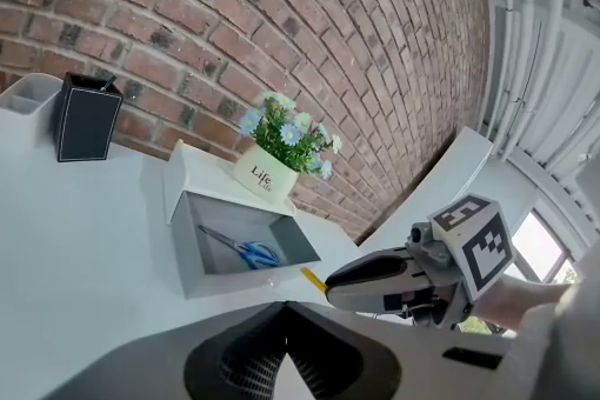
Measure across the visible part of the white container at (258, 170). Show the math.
True size: about 11.5 cm
Edge pixels: (239, 158), (288, 191)
Apparent size = sqrt((288 - 239)^2 + (191 - 158)^2) = 59 px
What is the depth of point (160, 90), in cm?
26.8
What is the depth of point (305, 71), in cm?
36.7
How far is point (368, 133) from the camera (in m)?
0.611
